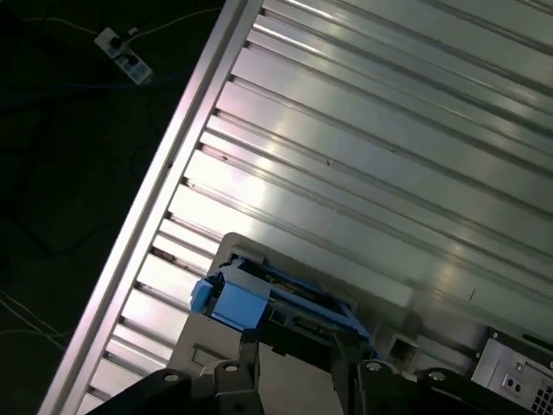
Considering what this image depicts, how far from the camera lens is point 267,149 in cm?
35.8

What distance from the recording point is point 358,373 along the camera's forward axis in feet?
0.38

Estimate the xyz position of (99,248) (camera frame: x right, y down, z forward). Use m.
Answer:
(-0.621, 0.127, 1.206)

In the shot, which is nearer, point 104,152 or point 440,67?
point 440,67

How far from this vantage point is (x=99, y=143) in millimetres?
1207

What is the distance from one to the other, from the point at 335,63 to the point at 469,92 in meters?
0.14

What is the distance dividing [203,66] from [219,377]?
0.33 m

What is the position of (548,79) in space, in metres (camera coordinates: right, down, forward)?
(0.281, -0.137, 0.349)

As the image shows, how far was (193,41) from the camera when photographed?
1216mm

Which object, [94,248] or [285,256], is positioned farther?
[94,248]

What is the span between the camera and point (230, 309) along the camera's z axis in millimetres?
193

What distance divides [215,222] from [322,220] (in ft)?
0.36

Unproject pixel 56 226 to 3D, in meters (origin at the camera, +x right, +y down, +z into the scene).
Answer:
(-0.779, 0.051, 1.209)

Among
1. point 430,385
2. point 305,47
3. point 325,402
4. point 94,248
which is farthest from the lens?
point 94,248

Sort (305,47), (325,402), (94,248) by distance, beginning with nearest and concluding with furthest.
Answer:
(325,402)
(305,47)
(94,248)

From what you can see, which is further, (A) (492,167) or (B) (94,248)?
(B) (94,248)

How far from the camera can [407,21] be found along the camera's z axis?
35.7 cm

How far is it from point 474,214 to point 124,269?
0.37 metres

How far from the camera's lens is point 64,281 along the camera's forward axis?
120.9 centimetres

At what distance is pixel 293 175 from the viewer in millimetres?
356

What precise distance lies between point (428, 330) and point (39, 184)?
4.394 feet

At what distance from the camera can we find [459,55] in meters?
0.35

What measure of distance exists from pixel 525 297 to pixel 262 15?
15.87 inches
